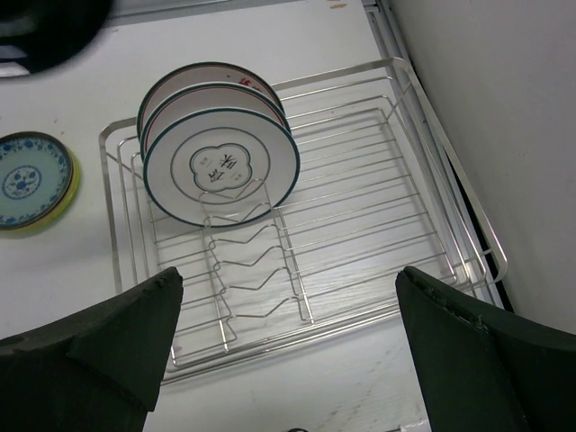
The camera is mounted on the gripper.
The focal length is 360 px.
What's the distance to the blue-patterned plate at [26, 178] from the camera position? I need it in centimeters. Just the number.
49.4
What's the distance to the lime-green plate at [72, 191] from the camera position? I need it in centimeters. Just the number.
48.8
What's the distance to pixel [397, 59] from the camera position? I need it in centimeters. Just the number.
44.3
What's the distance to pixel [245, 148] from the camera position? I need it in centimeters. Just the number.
40.5
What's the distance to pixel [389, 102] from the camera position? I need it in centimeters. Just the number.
55.3
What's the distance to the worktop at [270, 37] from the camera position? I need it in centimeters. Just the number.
60.1
